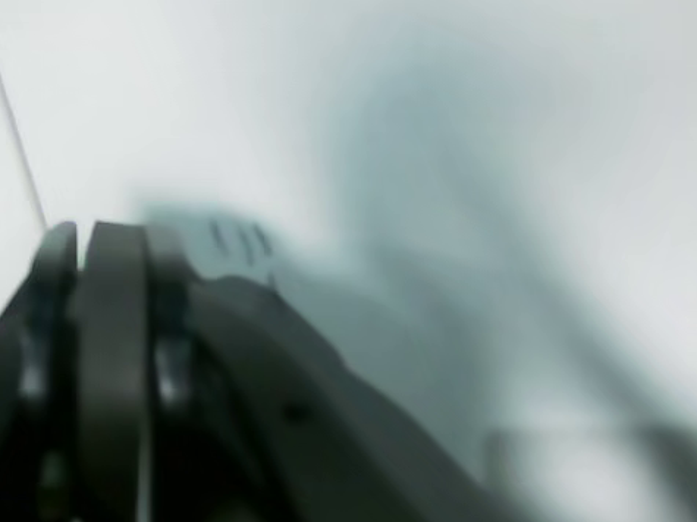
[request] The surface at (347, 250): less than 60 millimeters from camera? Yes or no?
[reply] No.
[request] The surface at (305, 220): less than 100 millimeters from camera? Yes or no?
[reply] No.
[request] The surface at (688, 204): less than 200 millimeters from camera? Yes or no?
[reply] Yes.
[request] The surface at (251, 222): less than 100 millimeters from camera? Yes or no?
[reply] No.
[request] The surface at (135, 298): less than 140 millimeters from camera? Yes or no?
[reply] Yes.
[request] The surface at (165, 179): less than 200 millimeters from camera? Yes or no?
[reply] Yes.
